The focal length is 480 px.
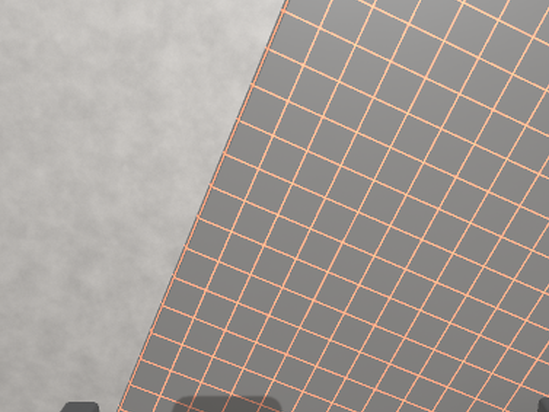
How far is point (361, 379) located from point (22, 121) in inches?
42.18

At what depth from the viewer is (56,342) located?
4.066 ft

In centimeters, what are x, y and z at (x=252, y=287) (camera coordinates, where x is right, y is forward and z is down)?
(-0.9, 20.0, 3.3)

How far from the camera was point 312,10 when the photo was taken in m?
0.17

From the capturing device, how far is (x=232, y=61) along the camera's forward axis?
3.270 ft

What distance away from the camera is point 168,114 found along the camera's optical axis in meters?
1.04

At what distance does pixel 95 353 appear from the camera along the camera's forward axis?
1.24 metres

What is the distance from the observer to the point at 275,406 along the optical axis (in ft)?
0.71

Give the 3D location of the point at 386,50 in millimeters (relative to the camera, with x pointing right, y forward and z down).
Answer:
(40, 168, -56)

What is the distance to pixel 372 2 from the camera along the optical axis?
16.3cm

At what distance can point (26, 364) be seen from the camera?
1.26 metres

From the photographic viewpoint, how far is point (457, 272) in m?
0.19

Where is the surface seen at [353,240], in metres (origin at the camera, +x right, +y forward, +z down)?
(0.032, 0.191, 0.014)

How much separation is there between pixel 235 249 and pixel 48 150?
1.02 metres
